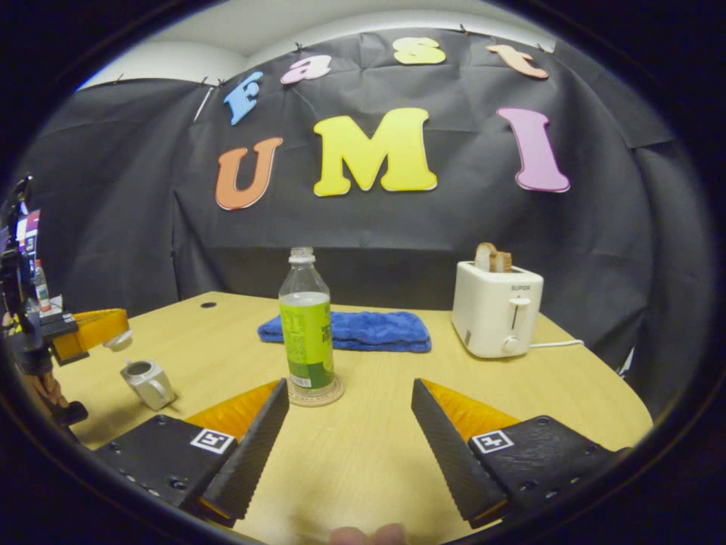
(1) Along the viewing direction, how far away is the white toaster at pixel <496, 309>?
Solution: 0.336m
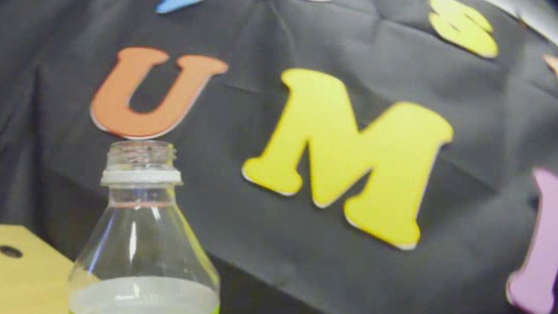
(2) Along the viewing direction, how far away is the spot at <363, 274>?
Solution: 0.516m
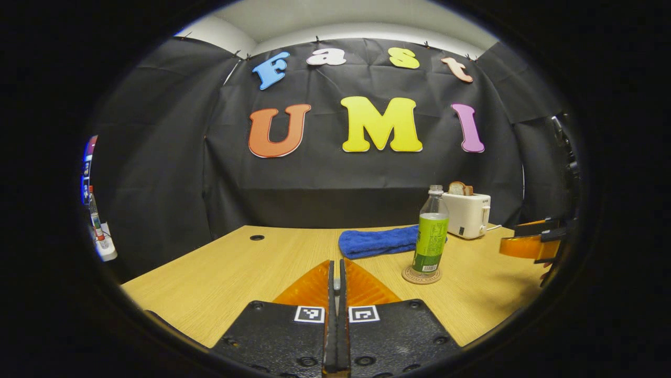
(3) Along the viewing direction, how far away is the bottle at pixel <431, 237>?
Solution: 0.242m
